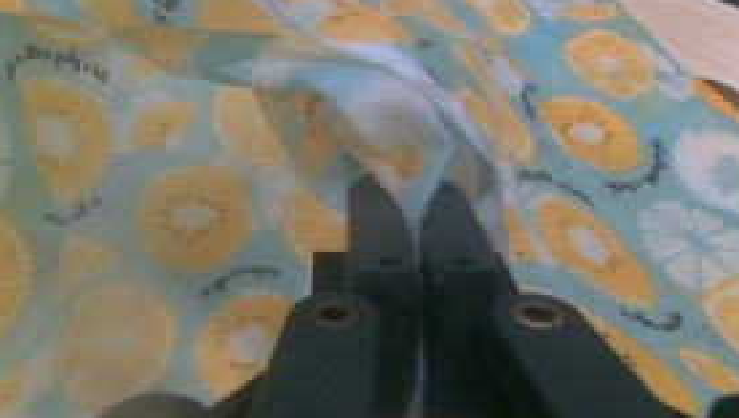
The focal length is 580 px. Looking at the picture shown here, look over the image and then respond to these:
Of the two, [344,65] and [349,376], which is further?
[344,65]

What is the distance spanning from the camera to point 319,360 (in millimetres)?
63

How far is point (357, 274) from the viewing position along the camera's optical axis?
8.0cm

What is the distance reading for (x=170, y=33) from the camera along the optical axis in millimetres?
131

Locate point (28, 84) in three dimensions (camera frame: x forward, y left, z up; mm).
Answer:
(164, 100, 36)

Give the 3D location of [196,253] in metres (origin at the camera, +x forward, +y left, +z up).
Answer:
(0.195, 0.058, -0.015)

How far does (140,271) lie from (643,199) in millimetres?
197

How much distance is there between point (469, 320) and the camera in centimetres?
7.9

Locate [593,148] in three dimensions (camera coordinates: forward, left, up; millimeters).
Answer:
(257, -97, 26)

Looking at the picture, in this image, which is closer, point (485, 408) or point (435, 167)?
point (485, 408)

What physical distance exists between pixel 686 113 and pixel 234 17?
22.3 centimetres

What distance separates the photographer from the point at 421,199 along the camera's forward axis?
0.104 metres

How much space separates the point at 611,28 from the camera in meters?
0.304

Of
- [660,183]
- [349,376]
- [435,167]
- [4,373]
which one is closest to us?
[349,376]

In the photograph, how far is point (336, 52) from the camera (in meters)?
0.121

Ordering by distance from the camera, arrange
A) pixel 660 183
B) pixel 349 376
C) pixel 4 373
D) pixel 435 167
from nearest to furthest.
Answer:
pixel 349 376 → pixel 435 167 → pixel 4 373 → pixel 660 183

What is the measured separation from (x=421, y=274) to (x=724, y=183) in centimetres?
21.2

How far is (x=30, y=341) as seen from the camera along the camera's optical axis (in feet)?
0.620

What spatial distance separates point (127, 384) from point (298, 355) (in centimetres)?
14.8

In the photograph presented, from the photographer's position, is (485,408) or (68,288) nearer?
(485,408)

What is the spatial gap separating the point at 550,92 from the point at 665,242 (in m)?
0.086

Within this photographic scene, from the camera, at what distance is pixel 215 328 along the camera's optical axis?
0.191m

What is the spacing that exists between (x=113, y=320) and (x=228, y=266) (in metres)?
0.042
